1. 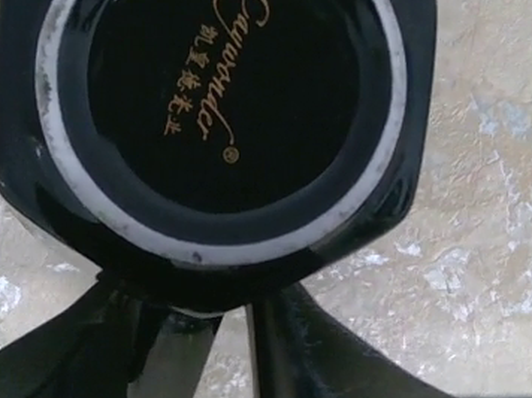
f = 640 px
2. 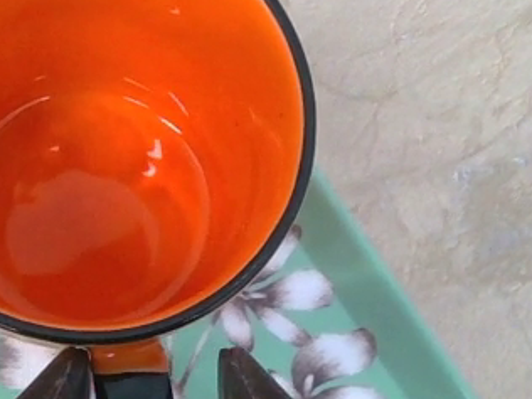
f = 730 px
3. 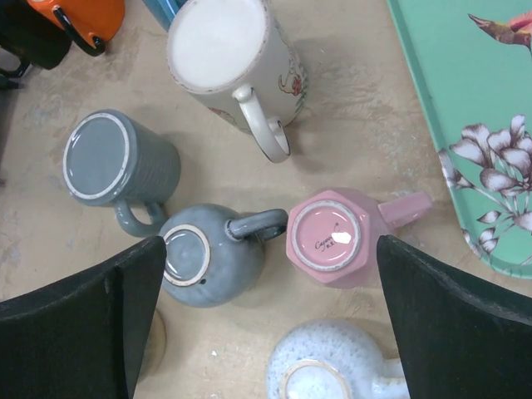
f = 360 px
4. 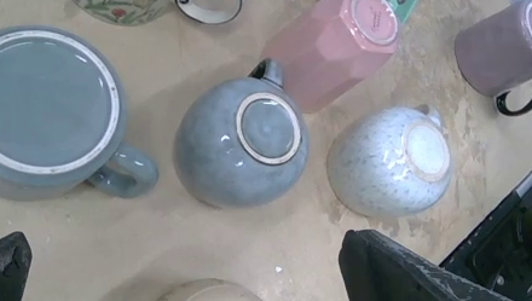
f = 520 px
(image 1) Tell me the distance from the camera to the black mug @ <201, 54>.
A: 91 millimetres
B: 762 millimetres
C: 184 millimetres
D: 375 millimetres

A: 91 millimetres

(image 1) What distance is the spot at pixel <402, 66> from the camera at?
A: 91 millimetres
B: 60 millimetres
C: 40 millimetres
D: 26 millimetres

A: 91 millimetres

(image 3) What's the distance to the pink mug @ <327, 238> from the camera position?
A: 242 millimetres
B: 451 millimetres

A: 242 millimetres

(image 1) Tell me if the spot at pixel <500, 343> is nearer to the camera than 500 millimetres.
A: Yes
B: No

A: Yes

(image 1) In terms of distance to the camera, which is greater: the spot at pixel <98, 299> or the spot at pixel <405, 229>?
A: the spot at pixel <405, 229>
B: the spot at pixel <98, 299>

A: the spot at pixel <405, 229>

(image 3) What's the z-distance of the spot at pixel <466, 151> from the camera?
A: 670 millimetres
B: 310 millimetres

B: 310 millimetres

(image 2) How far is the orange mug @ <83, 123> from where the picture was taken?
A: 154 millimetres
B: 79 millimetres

A: 154 millimetres

